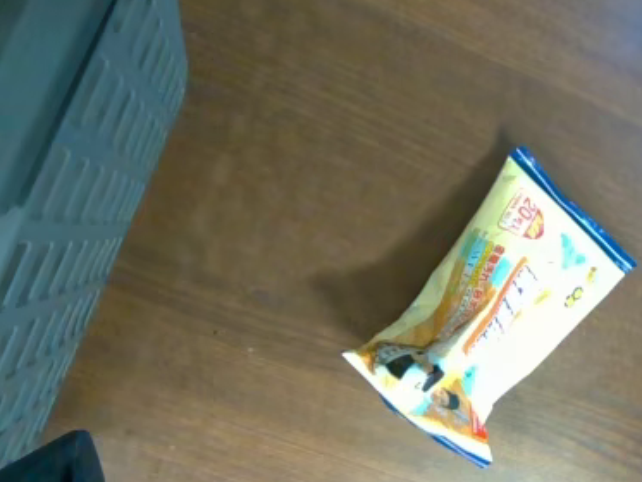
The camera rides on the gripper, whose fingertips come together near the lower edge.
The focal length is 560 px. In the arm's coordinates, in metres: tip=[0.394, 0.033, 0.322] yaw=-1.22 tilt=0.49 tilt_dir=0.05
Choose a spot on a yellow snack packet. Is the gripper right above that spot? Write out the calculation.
Yellow snack packet: pixel (534, 265)
Going straight down, the gripper lands at: (310, 309)
Offset right in the picture ≈ 0.163 m
Offset up in the picture ≈ 0.036 m
Picture right, in the arm's axes = (cos(yaw), sin(yaw)) = (cos(-1.22), sin(-1.22)) = (0.344, -0.939)
Picture up, in the arm's axes = (-sin(yaw), cos(yaw)) = (0.939, 0.344)
Move = offset right × picture right + offset up × picture up = 0.163 × (0.344, -0.939) + 0.036 × (0.939, 0.344) = (0.090, -0.141) m
New position = tip + move = (0.394, 0.033) + (0.090, -0.141) = (0.484, -0.108) m
Distance to move = √(0.090² + (-0.141)²) = 0.167 m
Lined up (within 0.02 m)? 0.167 ≥ 0.02, so no
